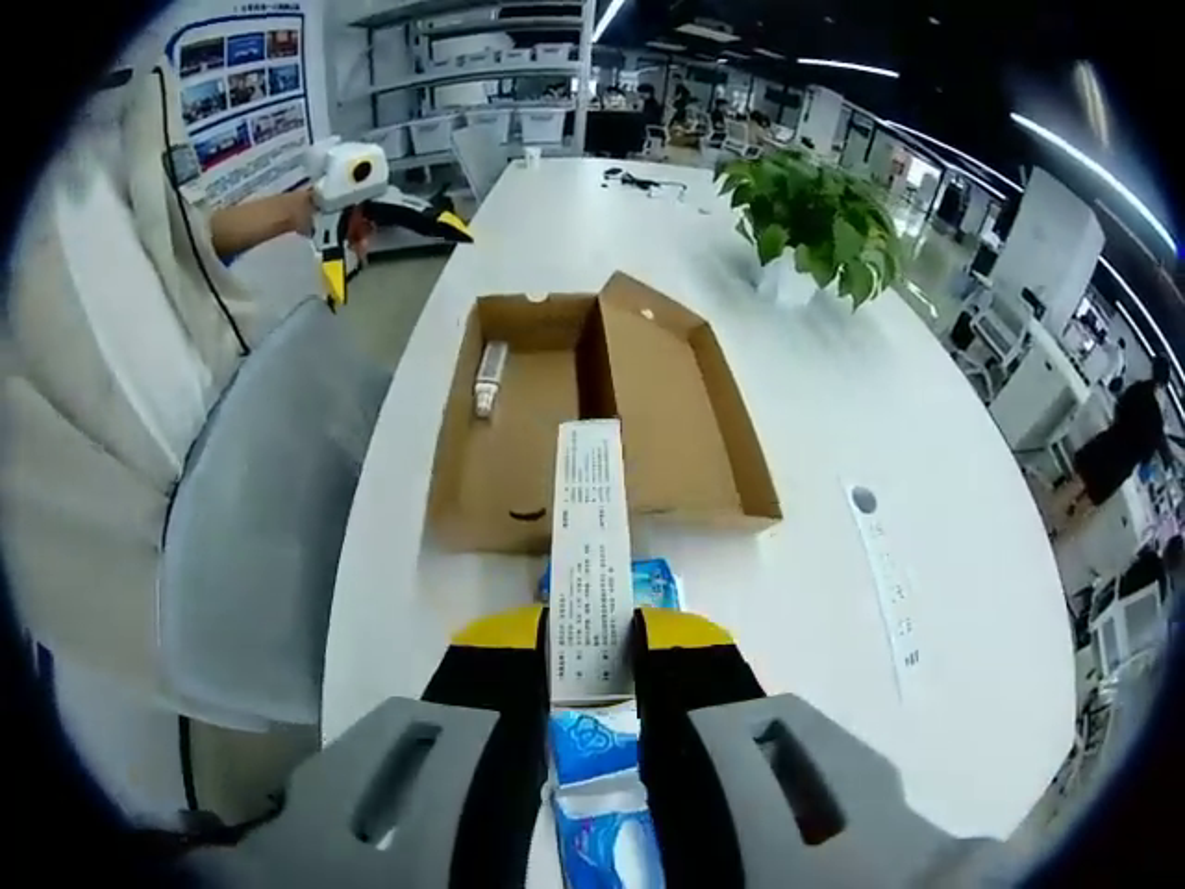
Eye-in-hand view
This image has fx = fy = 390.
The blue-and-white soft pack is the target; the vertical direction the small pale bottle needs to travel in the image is down.
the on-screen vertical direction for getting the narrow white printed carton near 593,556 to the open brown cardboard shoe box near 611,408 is up
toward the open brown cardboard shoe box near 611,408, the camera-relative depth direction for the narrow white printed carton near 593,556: farther
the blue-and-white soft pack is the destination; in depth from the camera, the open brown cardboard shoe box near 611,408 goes closer
